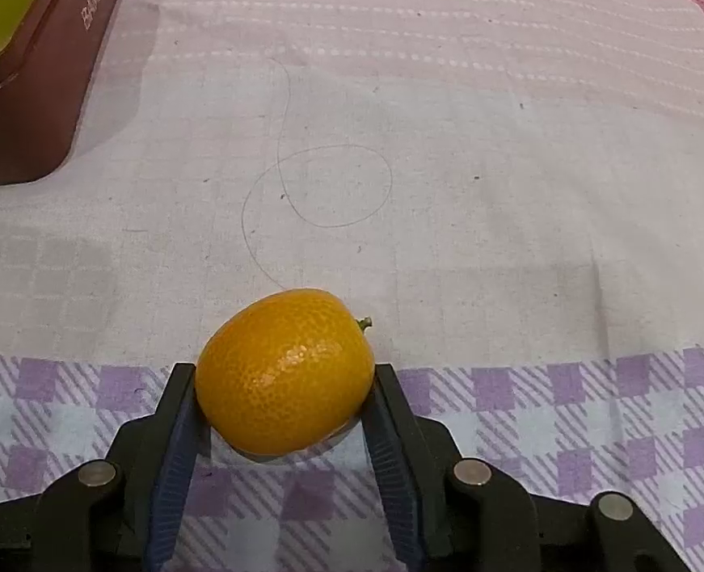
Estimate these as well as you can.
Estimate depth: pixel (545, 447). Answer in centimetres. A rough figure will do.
It's about 13 cm away.
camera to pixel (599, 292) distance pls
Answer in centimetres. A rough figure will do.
I'd say 15 cm.
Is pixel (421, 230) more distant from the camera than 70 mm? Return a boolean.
True
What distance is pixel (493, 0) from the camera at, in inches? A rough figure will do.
9 in or so.
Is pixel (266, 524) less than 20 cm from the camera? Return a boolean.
True
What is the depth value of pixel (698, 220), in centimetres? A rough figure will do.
Maybe 17 cm.
